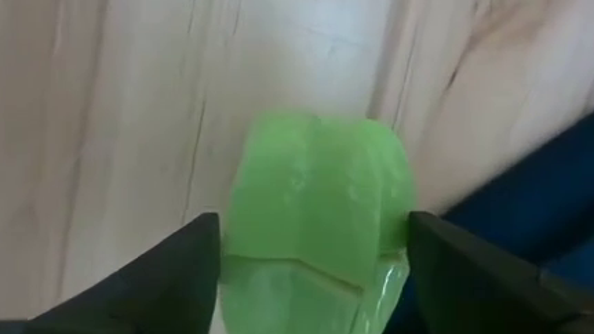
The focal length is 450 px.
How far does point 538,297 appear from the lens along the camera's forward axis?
0.219ft

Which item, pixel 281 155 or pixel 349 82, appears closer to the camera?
pixel 281 155

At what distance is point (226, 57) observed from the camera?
124mm

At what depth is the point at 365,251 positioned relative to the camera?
0.338ft

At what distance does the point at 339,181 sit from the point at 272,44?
1.88 inches

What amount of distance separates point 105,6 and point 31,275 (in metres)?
0.079

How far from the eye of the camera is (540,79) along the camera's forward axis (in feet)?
0.478

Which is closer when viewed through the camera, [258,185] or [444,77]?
[258,185]

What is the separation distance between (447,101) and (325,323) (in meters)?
0.078

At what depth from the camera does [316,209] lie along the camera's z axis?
0.103 m

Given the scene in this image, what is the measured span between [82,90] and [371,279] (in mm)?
89

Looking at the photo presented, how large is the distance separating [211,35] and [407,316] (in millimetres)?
105

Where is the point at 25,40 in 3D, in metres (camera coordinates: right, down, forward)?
(-0.071, -0.033, 0.112)

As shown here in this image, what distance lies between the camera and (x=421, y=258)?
0.098 meters

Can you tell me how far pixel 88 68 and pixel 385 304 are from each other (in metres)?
0.098

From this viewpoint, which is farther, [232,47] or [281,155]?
[232,47]

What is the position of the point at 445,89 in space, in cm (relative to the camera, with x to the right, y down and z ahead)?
(4.6, -2.4, 14.0)

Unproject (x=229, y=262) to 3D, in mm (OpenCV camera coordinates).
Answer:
(-16, 22, 102)

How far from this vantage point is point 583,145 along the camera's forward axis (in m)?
0.149

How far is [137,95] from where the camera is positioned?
4.76 inches

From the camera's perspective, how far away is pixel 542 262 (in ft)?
0.489

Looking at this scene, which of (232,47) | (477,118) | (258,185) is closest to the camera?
(258,185)

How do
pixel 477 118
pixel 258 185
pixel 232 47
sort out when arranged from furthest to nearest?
pixel 477 118 > pixel 232 47 > pixel 258 185
